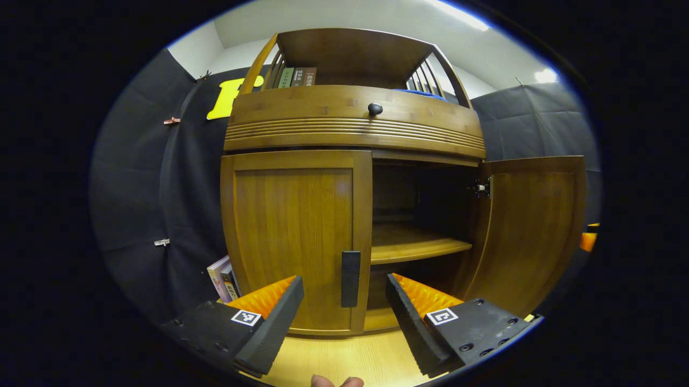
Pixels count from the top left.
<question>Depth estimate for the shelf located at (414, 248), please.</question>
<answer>It's 362 mm away.</answer>
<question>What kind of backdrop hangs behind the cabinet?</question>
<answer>Dark, black fabric-like sheets</answer>
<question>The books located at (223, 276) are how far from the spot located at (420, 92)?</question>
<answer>It comes to 840 mm.</answer>
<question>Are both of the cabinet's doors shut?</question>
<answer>No, the right one is open.</answer>
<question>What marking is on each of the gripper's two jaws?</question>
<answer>Each one has a small black-and-white square marker on it.</answer>
